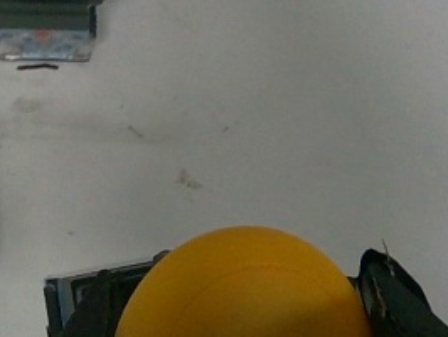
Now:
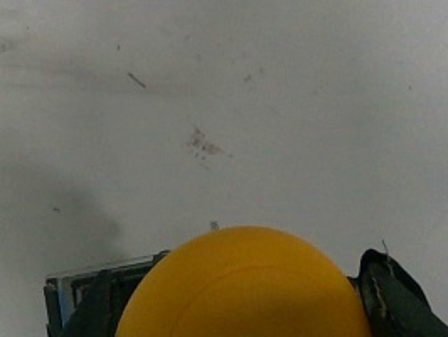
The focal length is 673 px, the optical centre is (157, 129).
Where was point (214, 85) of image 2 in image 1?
[198, 134]
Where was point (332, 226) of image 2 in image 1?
hidden
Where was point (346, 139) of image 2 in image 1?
[307, 176]
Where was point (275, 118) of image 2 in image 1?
[248, 160]
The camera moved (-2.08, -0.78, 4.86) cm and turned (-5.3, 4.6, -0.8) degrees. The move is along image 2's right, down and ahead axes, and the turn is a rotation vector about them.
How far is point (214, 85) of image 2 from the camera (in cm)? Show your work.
Same point in image 1: (198, 134)
Lens distortion: small
Without the rotation = (198, 134) rotated by (5.3, -4.6, 0.8) degrees = (144, 72)
Shift in x = 144 - 214 = -70 px
Pixels from centre = 144 - 157 = -13 px
Depth = (focal length * move right - pixels from centre * move ahead) / shift = (673 * (-2.08) - (-13) * 4.86) / (-70) = (-1399.84 - (-63.18)) / (-70) = -1336.66 / (-70) = 19.1 cm
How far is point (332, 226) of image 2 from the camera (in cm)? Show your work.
Same point in image 1: hidden, so can't triangulate
Estimated depth ≈ 19.0 cm
